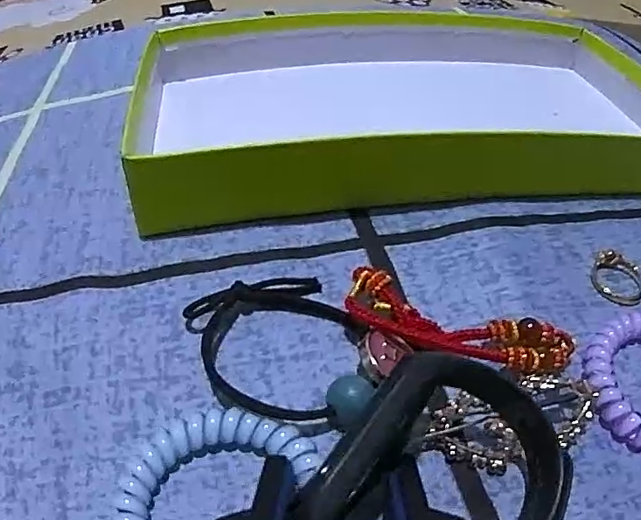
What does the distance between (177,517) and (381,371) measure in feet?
0.208

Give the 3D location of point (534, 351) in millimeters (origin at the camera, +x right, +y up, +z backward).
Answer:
(61, -25, -142)

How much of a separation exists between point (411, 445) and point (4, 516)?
0.109 m

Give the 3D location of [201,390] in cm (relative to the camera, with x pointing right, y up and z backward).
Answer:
(-3.3, -3.5, -14.2)

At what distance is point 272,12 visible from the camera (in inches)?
24.79

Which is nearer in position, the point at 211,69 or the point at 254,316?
the point at 254,316

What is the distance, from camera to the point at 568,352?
0.146 metres

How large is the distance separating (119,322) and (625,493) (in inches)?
6.18

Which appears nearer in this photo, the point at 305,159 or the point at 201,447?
the point at 201,447

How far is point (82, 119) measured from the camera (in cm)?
27.0

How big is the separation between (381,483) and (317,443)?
0.080 ft

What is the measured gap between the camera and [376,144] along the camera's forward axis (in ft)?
0.607

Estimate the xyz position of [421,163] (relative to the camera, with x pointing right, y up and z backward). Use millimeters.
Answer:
(37, 36, -194)

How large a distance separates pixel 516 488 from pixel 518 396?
28 mm

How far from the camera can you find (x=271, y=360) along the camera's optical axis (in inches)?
5.92

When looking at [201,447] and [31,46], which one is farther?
[31,46]

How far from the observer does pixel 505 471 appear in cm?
12.3

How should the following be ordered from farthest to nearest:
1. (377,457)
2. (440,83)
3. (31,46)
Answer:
(31,46) > (440,83) > (377,457)

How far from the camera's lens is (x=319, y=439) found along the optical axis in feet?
0.431

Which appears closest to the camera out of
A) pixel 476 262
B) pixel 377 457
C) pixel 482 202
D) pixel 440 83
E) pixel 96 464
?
pixel 377 457

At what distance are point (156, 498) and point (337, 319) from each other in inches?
2.94

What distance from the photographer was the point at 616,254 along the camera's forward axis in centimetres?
18.4

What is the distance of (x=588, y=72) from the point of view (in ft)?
1.045
